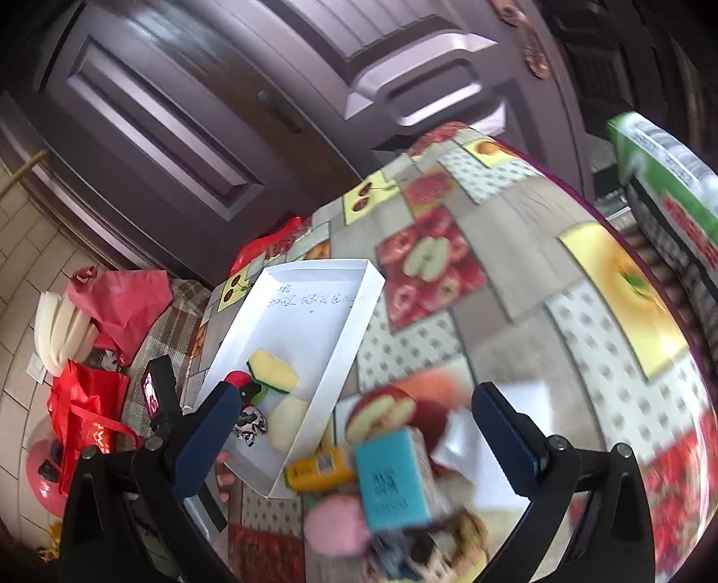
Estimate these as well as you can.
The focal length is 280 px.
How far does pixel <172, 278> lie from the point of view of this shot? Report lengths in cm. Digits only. 72.4
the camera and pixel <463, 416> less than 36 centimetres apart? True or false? true
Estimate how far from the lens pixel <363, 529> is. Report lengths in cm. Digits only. 15.9
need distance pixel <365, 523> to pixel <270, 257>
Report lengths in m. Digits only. 0.577
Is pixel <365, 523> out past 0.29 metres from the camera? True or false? false
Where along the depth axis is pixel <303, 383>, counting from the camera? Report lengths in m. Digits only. 0.335
